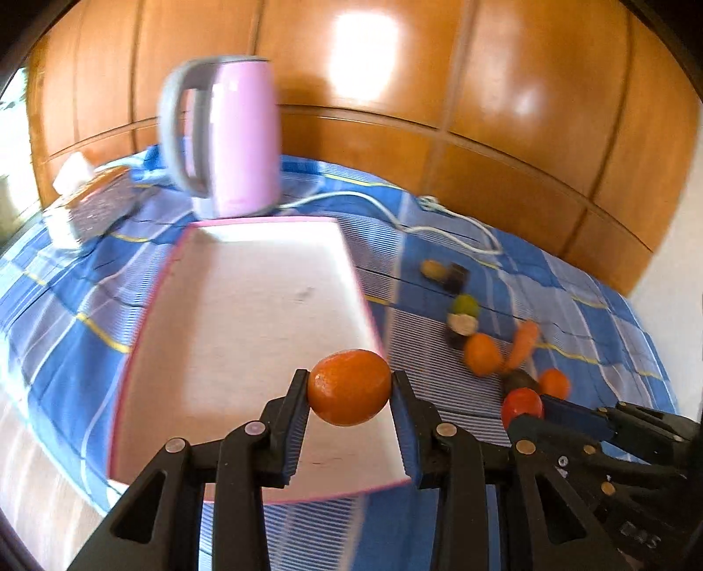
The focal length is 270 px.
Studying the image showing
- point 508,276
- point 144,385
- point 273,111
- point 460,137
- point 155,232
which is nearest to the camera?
point 144,385

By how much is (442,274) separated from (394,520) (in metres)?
0.261

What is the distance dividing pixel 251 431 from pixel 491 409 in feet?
0.676

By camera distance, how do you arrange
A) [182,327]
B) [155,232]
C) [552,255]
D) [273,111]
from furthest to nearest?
[552,255] > [155,232] > [273,111] > [182,327]

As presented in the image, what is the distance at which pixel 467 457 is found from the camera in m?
0.063

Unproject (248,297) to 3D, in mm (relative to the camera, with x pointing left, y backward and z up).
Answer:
(96, -247, 8)

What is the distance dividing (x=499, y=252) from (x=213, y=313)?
0.426 metres

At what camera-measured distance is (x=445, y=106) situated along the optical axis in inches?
14.40

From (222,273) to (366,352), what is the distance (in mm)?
215

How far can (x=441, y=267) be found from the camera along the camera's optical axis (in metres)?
0.309

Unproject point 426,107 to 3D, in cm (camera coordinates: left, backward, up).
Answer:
(-14.0, -37.6, 35.8)

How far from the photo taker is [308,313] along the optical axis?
244 mm

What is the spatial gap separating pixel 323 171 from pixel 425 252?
0.269m

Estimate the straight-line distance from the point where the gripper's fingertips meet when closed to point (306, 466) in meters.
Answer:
0.074

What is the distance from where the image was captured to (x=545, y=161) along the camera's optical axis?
0.377 metres

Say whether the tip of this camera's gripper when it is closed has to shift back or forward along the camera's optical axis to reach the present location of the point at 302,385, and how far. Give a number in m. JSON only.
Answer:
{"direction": "back", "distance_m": 0.027}

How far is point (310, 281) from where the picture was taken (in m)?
0.275

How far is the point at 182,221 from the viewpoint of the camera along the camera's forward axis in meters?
0.340

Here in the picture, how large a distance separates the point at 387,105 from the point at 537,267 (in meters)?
0.404

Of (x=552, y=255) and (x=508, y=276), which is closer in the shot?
(x=508, y=276)

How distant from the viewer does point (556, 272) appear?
422 millimetres

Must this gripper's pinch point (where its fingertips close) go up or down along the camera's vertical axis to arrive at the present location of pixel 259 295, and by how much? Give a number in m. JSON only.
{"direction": "up", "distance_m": 0.045}

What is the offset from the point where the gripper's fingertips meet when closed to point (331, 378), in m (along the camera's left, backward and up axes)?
(0.007, 0.027, 0.006)

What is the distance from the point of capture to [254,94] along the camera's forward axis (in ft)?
0.792

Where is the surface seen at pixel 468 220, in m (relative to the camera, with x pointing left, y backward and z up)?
(-0.226, -0.455, 0.161)

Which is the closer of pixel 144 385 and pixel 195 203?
pixel 144 385

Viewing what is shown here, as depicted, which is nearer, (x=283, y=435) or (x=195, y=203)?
(x=283, y=435)
